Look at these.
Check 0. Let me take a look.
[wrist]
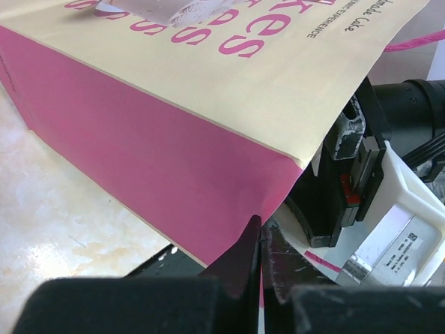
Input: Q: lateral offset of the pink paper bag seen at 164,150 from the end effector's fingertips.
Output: 4.8 cm left
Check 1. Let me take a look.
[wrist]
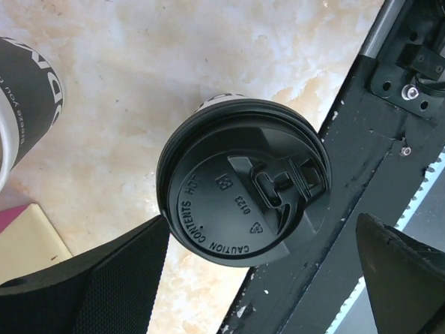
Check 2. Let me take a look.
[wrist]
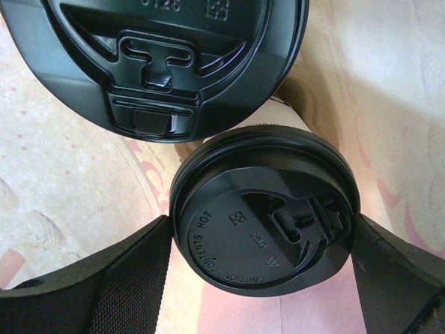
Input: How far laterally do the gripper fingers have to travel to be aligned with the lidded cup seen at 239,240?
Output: 0.9 cm left
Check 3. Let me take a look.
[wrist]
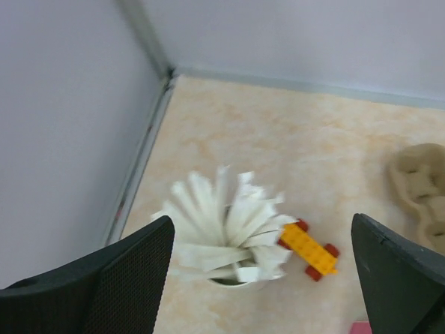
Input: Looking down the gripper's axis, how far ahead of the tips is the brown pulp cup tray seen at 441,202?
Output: 20.4 cm
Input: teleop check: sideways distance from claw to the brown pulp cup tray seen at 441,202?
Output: 26.8 cm right
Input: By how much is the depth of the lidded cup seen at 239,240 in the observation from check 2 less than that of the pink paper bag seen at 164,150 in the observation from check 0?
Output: 2.5 cm
